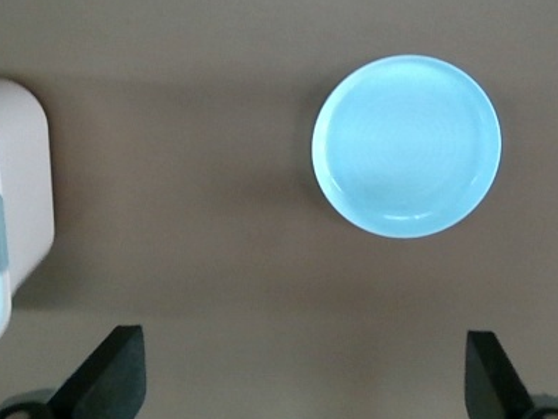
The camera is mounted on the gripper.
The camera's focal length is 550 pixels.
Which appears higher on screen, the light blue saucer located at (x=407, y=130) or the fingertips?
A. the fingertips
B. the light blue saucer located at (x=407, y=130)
B

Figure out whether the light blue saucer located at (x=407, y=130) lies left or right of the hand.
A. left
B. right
B

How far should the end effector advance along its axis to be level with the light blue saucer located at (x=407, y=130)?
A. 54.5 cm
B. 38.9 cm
B

